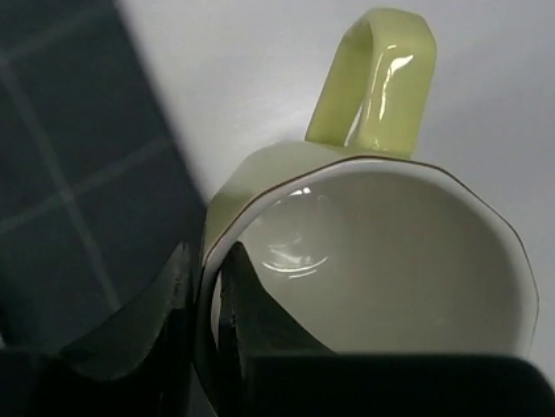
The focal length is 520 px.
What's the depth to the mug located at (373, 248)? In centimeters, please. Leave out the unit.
18.9
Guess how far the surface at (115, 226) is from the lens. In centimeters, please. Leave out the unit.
29.5
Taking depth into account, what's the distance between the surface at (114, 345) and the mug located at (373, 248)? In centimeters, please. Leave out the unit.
12.6
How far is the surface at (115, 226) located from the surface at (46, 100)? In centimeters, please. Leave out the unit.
8.3
